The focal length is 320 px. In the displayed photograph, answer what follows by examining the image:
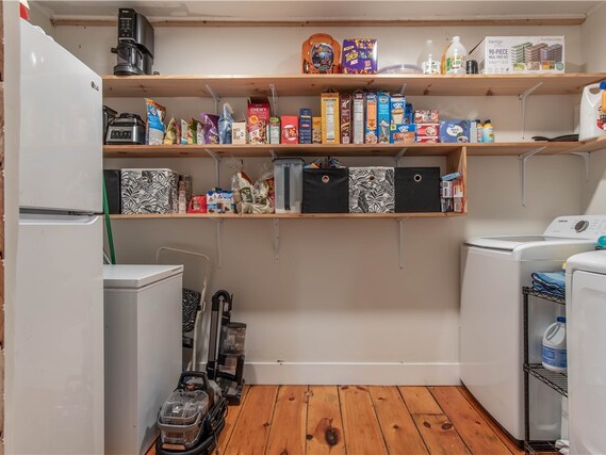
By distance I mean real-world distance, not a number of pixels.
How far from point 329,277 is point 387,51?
155 centimetres

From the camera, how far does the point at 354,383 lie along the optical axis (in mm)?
2084

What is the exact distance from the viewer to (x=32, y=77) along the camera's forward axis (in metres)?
0.90

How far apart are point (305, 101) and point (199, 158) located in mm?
794

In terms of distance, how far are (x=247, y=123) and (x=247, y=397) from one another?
166 centimetres

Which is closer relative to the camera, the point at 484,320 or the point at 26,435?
the point at 26,435

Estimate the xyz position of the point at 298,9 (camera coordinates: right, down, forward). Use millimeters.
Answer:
(-25, -1366, 1985)

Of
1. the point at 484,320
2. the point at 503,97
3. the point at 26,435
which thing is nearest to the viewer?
the point at 26,435

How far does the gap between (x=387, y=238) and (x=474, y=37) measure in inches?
56.5

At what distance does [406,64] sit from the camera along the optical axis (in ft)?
6.04

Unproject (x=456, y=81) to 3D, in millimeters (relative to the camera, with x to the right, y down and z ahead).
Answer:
(899, -854, 1826)

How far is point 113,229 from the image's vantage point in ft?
7.05

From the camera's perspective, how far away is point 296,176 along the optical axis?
6.08ft

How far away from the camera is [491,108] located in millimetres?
2058

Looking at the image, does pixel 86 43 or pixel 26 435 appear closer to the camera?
pixel 26 435

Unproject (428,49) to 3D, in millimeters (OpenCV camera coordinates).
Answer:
(779, -1100, 1936)

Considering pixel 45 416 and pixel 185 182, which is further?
pixel 185 182

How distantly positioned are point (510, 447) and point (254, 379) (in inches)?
57.4

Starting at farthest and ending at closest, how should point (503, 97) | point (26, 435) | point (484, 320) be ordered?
point (503, 97)
point (484, 320)
point (26, 435)

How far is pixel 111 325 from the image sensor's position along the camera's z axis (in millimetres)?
1382

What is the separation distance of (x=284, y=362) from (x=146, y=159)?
5.35ft

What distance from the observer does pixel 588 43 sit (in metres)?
1.95

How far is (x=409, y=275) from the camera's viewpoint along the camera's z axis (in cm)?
210
